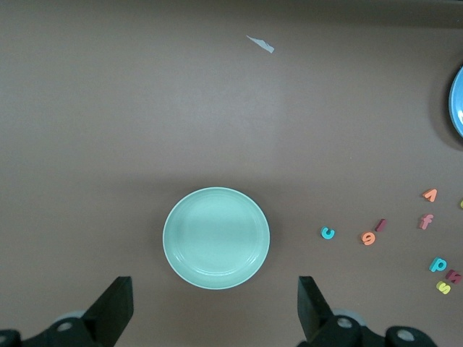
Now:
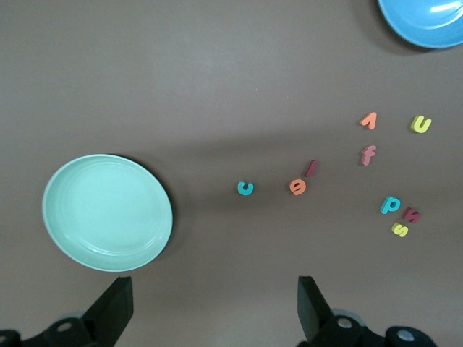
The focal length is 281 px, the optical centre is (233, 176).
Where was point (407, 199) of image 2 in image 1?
[452, 262]
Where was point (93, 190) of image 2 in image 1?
[205, 216]
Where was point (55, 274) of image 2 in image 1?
[148, 284]
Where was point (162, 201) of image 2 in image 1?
[260, 233]
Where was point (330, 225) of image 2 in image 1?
[388, 275]
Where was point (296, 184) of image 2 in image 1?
[367, 236]
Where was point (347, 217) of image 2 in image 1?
[402, 270]
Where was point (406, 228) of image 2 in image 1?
[449, 287]
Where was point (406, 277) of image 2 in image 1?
[445, 332]
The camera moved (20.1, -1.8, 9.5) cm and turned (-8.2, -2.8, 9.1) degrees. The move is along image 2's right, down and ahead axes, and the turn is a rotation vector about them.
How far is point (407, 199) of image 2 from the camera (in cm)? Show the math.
Same point in image 1: (452, 262)
Lens distortion: small
Without the rotation = (452, 262) rotated by (8.2, 2.8, -9.1) degrees = (477, 185)
Parallax in x = 477 - 407 = 70 px
Pixels from centre = 477 - 233 = 244 px
Depth = (focal length · move right - pixels from centre · move ahead) / parallax = (281 · 20.1 - 244 · 9.5) / 70 = (5648.1 - 2318) / 70 = 3330.1 / 70 = 47.6 cm
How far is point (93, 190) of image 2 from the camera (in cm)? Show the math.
Same point in image 1: (205, 216)
Lens distortion: small
Without the rotation = (205, 216) rotated by (8.2, 2.8, -9.1) degrees = (222, 178)
Parallax in x = 222 - 93 = 129 px
Pixels from centre = 222 - 233 = -11 px
Depth = (focal length · move right - pixels from centre · move ahead) / parallax = (281 · 20.1 - (-11) · 9.5) / 129 = (5648.1 - (-104.5)) / 129 = 5752.6 / 129 = 44.6 cm
